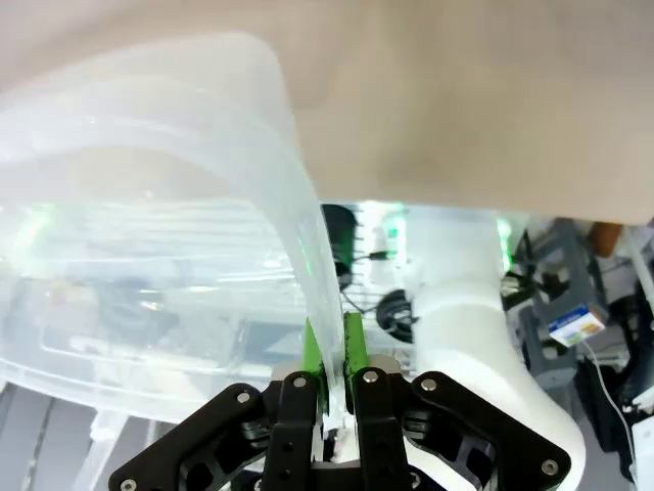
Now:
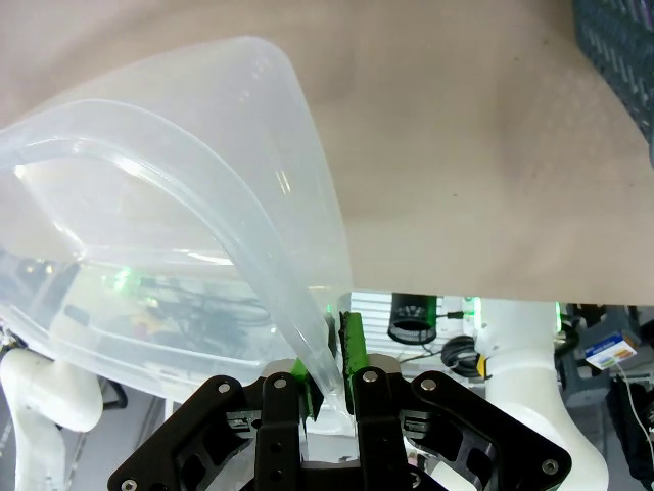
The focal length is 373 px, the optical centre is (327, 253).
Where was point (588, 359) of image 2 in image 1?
[552, 334]
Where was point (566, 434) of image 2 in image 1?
[522, 390]
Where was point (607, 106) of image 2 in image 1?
out of view
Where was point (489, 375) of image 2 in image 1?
[416, 318]
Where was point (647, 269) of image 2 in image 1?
[609, 162]
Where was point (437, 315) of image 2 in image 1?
[355, 253]
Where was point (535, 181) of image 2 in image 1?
[423, 9]
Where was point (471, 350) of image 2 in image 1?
[407, 307]
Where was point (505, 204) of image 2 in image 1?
[388, 45]
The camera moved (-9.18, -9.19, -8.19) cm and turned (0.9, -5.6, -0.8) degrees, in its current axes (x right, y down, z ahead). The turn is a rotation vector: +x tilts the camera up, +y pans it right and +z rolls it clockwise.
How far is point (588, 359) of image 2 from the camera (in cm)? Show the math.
Same point in image 1: (552, 334)
Lens distortion: too large to triangulate
Estimated depth ≈ 127.6 cm
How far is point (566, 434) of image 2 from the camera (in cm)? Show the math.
Same point in image 1: (522, 390)
Lens distortion: too large to triangulate
Estimated depth ≈ 36.3 cm
